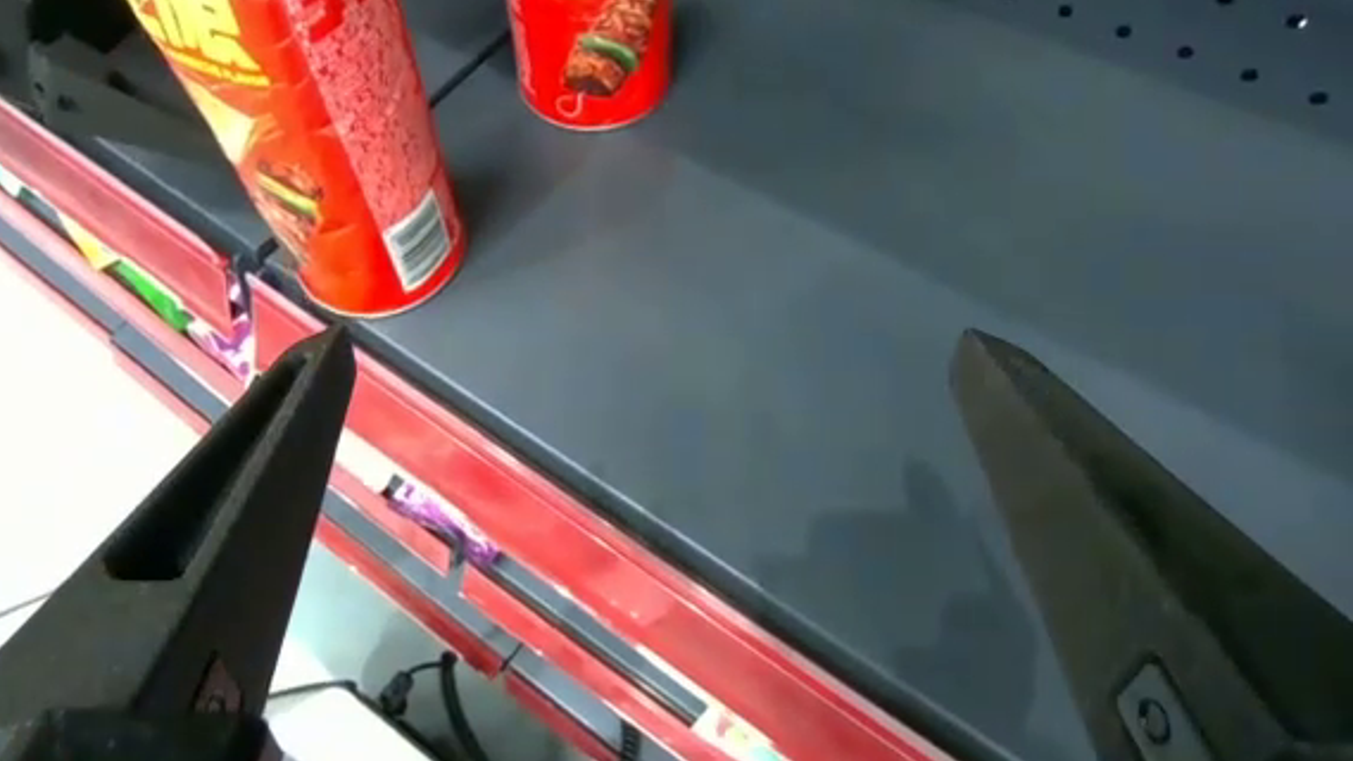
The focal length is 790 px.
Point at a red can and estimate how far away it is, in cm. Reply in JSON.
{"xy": [277, 32], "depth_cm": 17.9}
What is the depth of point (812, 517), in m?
0.245
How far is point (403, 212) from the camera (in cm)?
24.8
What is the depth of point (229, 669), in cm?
8.2
